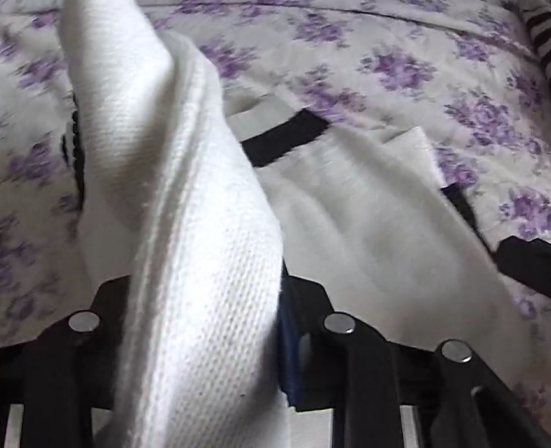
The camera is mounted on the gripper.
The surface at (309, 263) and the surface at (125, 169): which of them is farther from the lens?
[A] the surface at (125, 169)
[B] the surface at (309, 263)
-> B
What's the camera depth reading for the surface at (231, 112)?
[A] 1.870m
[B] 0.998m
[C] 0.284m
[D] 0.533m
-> C
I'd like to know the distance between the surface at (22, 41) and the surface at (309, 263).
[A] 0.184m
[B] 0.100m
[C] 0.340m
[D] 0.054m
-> C
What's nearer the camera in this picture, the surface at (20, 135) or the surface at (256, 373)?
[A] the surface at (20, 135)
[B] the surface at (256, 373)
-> B
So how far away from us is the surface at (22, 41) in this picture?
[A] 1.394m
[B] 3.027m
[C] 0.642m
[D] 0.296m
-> D
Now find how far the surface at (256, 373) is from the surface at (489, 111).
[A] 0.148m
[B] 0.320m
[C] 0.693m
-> B
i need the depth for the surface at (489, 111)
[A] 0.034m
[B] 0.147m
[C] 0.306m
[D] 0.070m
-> C
